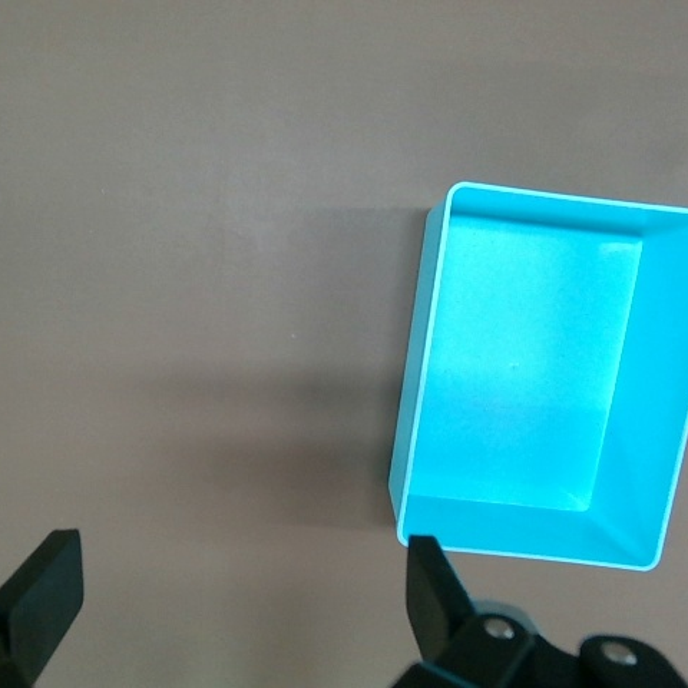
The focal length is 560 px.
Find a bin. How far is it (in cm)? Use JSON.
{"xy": [526, 374], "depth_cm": 56.4}
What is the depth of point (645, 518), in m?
0.50
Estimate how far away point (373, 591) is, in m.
0.60
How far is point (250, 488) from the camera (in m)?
0.58
